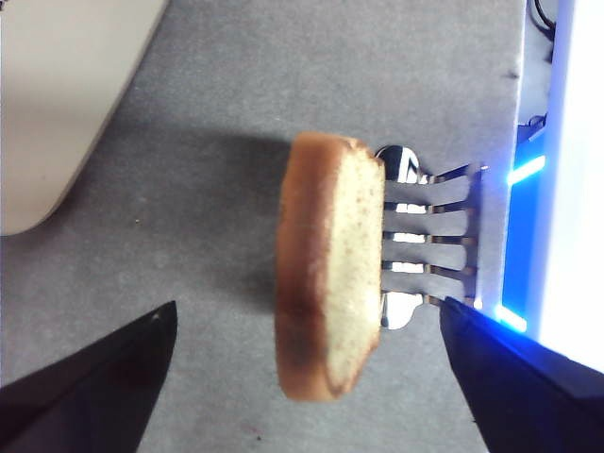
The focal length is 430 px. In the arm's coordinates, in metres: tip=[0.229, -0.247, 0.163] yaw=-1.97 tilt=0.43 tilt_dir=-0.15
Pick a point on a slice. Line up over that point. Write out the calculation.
Slice: pixel (326, 269)
Where the gripper would land: (338, 286)
Gap right in the picture ≈ 0.002 m
Gap up in the picture ≈ 0.017 m
Picture right, in the arm's axes = (cos(yaw), sin(yaw)) = (cos(-1.97), sin(-1.97)) = (-0.389, -0.921)
Picture up, in the arm's axes = (-sin(yaw), cos(yaw)) = (0.921, -0.389)
Move = gap right · picture right + gap up · picture up = 0.002 · (-0.389, -0.921) + 0.017 · (0.921, -0.389) = (0.015, -0.008) m
Goal = tip + move = (0.229, -0.247) + (0.015, -0.008) = (0.244, -0.255) m
Distance to move = √(0.015² + (-0.008)²) = 0.017 m
Lined up already (within 0.02 m)? 0.017 < 0.02, so yes
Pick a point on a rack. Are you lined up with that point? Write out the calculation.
Rack: pixel (434, 237)
Where the gripper would land: (338, 286)
Gap right in the picture ≈ 0.062 m
Gap up in the picture ≈ 0.031 m
Picture right, in the arm's axes = (cos(yaw), sin(yaw)) = (cos(-1.97), sin(-1.97)) = (-0.389, -0.921)
Picture up, in the arm's axes = (-sin(yaw), cos(yaw)) = (0.921, -0.389)
Move = gap right · picture right + gap up · picture up = 0.062 · (-0.389, -0.921) + 0.031 · (0.921, -0.389) = (0.004, -0.069) m
Goal = tip + move = (0.229, -0.247) + (0.004, -0.069) = (0.233, -0.316) m
Distance to move = √(0.004² + (-0.069)²) = 0.069 m
Lined up (within 0.02 m)? 0.069 ≥ 0.02, so no
